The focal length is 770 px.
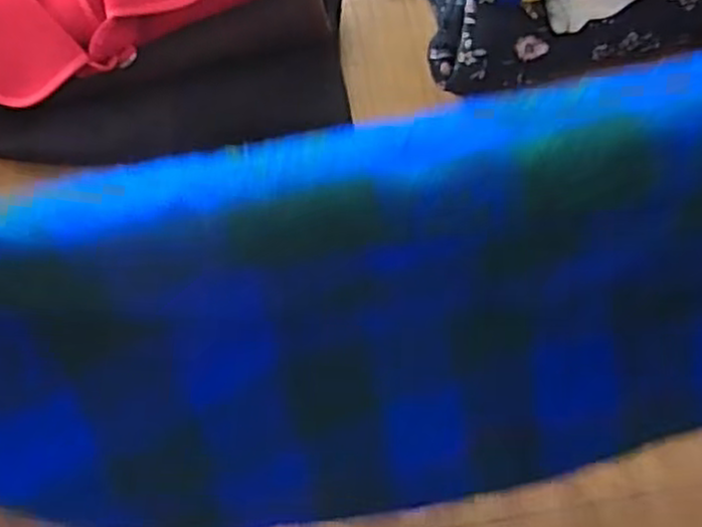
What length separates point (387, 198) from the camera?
0.240m

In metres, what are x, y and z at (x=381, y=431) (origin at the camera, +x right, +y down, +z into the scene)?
(0.017, 0.088, 0.426)

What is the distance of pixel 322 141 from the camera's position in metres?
0.247

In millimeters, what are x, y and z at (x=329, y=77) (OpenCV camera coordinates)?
(-18, -159, 640)

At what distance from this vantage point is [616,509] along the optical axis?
56.0 cm

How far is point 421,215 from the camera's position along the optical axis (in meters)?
0.248

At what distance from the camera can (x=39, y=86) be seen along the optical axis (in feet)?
1.863

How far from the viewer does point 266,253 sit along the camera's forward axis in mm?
271

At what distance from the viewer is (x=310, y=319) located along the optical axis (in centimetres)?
36.1

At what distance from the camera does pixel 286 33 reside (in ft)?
1.973

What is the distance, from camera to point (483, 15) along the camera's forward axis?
0.585m

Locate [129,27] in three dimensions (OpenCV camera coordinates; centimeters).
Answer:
(-16.4, -17.7, 56.1)

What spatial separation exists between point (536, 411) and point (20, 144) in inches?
17.34
